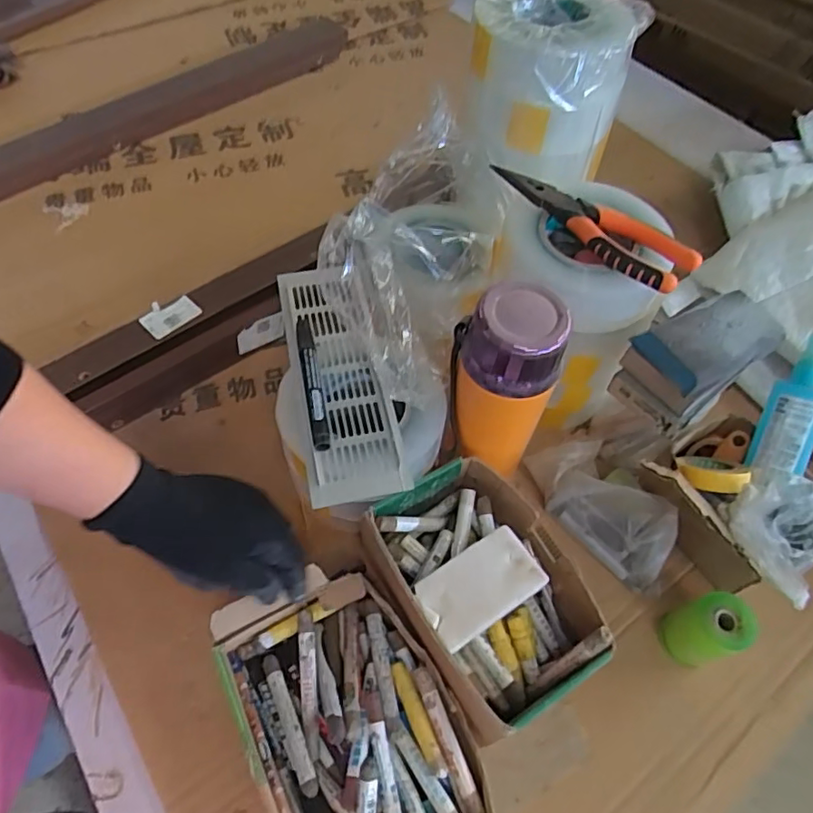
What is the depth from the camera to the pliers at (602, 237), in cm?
47.9
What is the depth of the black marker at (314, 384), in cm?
48.0
